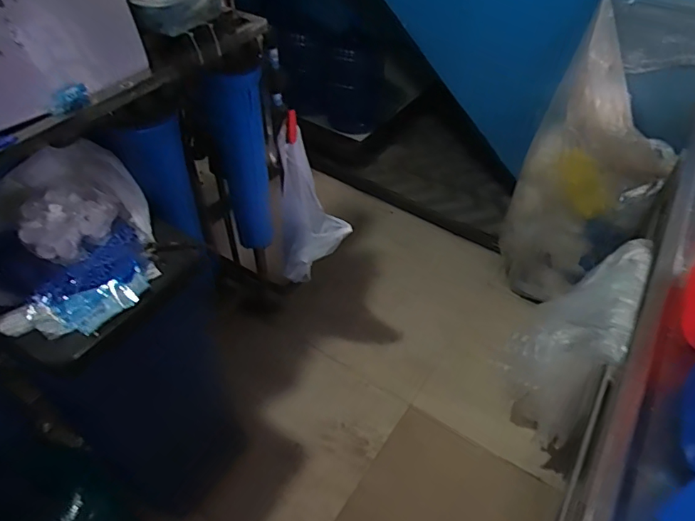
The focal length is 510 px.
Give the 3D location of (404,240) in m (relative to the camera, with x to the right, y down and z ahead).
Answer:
(0.248, -0.085, 2.193)

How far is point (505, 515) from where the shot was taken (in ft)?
4.853

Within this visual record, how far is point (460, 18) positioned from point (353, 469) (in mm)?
1485

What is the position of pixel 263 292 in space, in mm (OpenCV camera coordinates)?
(-298, 114, 1786)

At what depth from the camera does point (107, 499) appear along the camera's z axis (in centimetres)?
113.1

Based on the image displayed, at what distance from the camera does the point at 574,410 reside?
1.210 m

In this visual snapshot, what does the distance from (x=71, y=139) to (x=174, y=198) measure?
220mm

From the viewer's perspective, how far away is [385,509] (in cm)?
141.4

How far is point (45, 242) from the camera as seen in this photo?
855 mm

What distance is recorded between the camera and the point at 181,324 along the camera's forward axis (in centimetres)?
166.8

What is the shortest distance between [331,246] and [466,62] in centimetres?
95.9

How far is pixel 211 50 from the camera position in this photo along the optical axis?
968mm

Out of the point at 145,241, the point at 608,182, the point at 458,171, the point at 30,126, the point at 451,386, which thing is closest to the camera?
the point at 30,126

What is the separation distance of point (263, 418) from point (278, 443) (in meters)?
0.080

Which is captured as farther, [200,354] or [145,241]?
[200,354]

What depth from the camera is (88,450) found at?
157.6 centimetres

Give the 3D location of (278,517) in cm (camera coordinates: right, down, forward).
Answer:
(-18.8, 69.4, 136.8)

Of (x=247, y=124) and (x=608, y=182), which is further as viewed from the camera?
(x=608, y=182)

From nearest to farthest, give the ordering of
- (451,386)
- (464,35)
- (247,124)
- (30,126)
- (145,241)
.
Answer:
(30,126)
(145,241)
(247,124)
(451,386)
(464,35)

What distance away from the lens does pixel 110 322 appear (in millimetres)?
822

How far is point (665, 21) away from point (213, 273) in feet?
4.859

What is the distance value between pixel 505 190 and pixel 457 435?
115.7 centimetres

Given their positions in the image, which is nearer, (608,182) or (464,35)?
(608,182)
